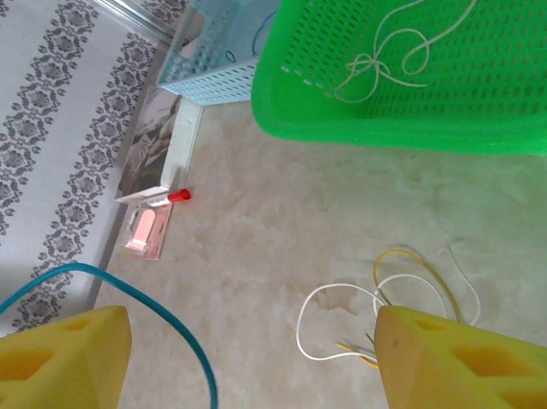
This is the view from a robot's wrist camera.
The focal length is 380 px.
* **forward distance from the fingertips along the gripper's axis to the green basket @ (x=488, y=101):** 19cm.
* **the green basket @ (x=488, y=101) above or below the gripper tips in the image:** Above.
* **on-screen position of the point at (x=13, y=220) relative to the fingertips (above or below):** Above.
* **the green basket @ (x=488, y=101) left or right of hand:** Right.
